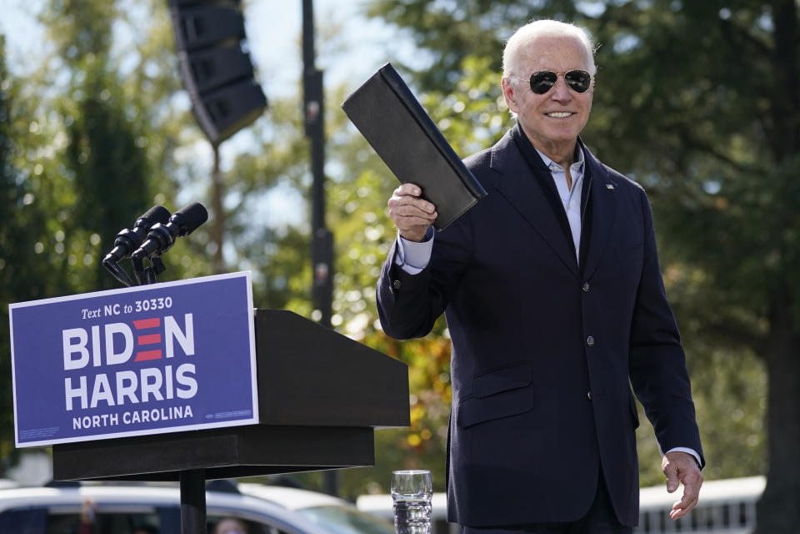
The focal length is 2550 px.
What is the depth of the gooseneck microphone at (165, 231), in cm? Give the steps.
Opposite edges: (132, 258), (204, 206)
True size across the line of sight ≈ 23.4 cm
Apparent size = √((204 - 132)² + (258 - 206)²) = 89 px
Depth = focal length × true size / apparent size = 2550 × 23.4 / 89 = 670.4 cm
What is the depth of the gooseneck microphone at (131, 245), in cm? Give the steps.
Opposite edges: (157, 205), (117, 281)
True size across the line of sight ≈ 22.4 cm
Apparent size = √((157 - 117)² + (281 - 205)²) = 86 px
Depth = focal length × true size / apparent size = 2550 × 22.4 / 86 = 664.2 cm
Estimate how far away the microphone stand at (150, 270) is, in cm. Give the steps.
Opposite edges: (133, 268), (165, 268)
True size across the line of sight ≈ 8.4 cm
Apparent size = 165 - 133 = 32 px
Depth = focal length × true size / apparent size = 2550 × 8.4 / 32 = 669.4 cm
